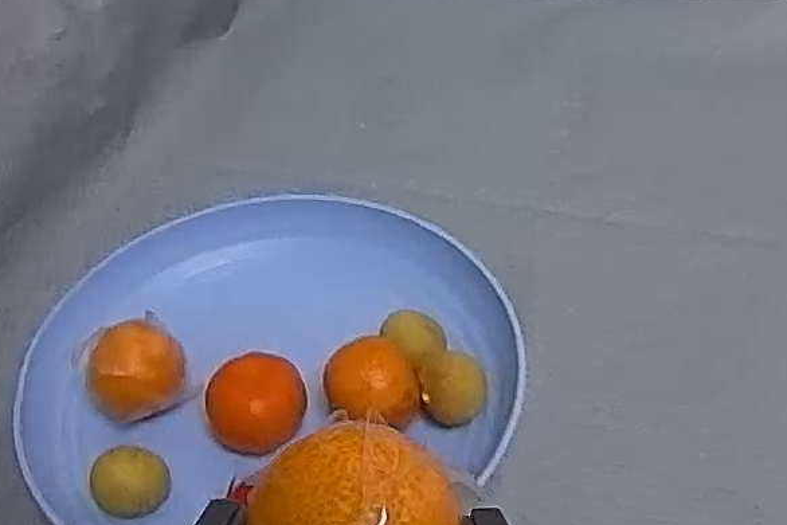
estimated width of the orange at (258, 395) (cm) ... 3.8
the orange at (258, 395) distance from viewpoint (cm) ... 36.5
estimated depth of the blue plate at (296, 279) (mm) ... 431
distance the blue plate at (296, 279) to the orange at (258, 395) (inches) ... 3.1
